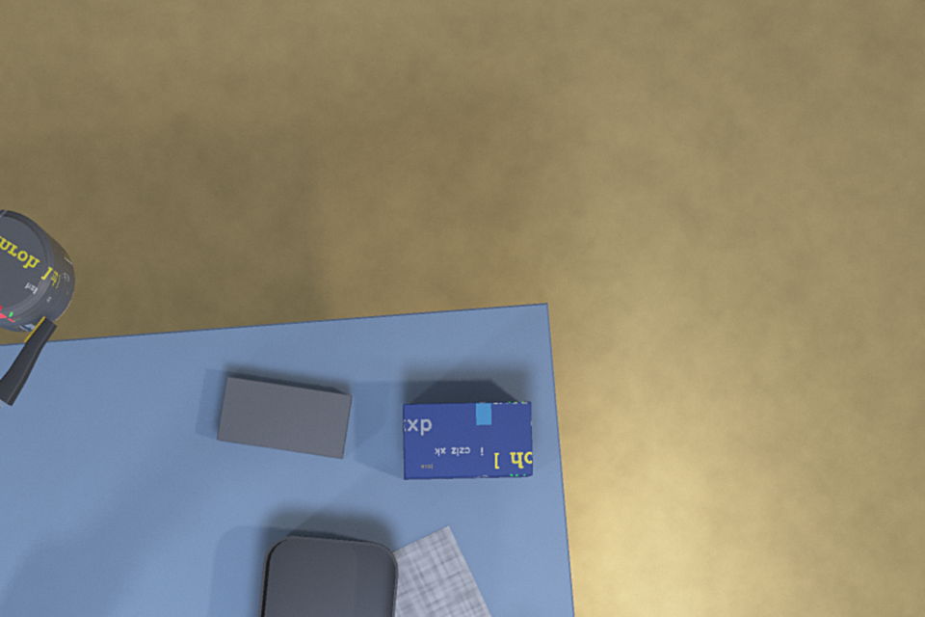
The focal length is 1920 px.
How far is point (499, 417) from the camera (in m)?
1.72
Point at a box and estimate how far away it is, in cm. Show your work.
Location: (284, 417)
Edges: (222, 408), (347, 427)
Span in pixels = √((347 − 222)² + (427 − 408)²) = 126 px
Real span ≈ 11.6 cm
Distance from the camera = focal length × real span / span in pixels = 1920 × 11.6 / 126 = 176.8 cm
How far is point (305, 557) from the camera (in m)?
1.77
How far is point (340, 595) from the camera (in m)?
1.77
